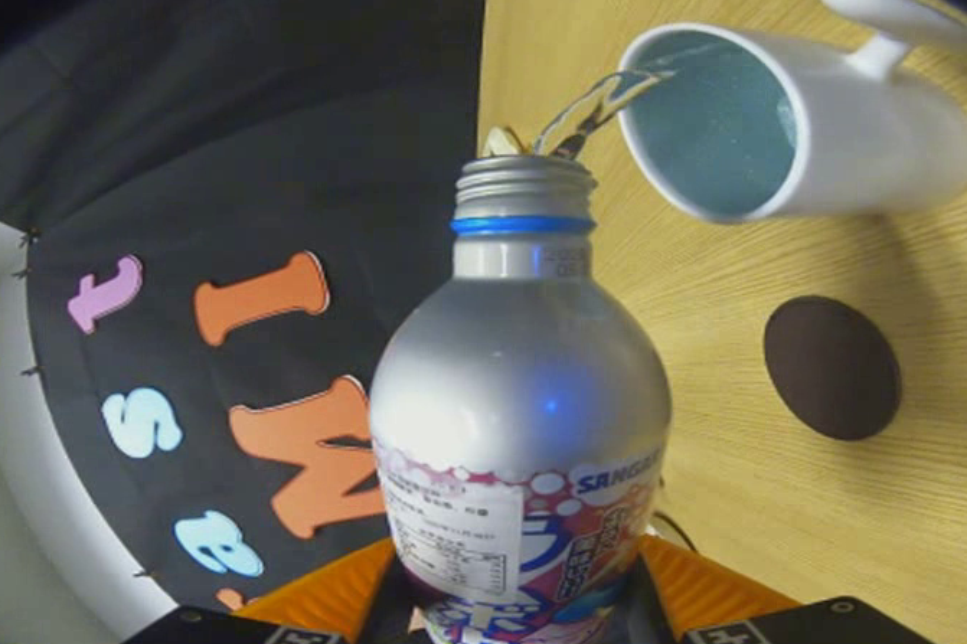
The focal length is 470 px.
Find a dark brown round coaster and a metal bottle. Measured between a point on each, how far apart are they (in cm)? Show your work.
Dark brown round coaster: pixel (830, 363), depth ≈ 16.1 cm
Metal bottle: pixel (518, 402), depth ≈ 7.7 cm
Difference across the image ≈ 13.5 cm
Depth difference = 16.1 - 7.7 = 8.4 cm
Total distance = sqrt(difference across the image^2 + depth difference^2) = sqrt(13.5^2 + 8.4^2) = 15.9 cm
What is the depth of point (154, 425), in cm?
69.5
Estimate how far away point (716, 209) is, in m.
0.104
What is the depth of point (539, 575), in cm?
9.1
